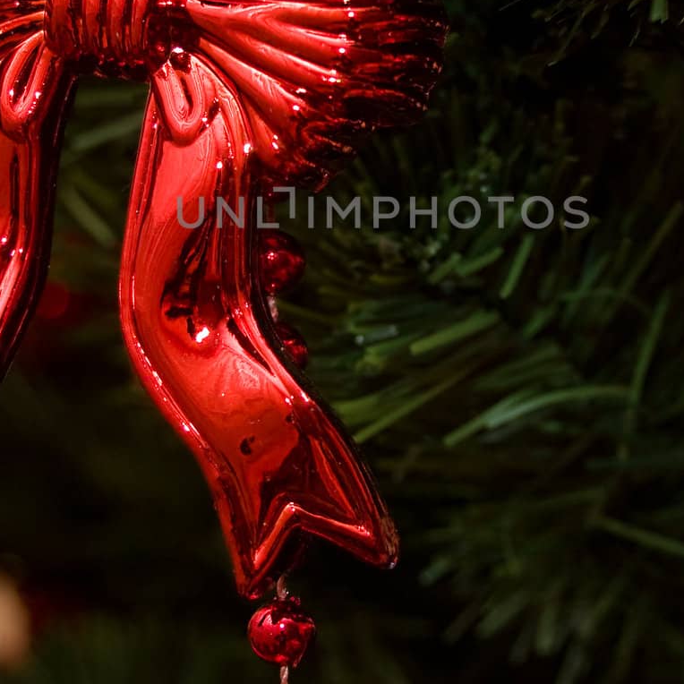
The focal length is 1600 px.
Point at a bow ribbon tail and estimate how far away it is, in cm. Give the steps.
Pixel: (233, 339)
Endpoints: (155, 77), (288, 562)
Apparent span = √((288 - 155)² + (562 - 77)²) = 503 px
True span ≈ 6.2 cm
Distance = focal length · true span / apparent span = 1600 · 6.2 / 503 = 19.7 cm
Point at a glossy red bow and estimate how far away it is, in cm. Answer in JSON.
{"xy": [207, 139], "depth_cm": 19.9}
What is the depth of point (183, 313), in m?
0.199
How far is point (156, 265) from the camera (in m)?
0.200
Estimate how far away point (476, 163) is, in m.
0.226
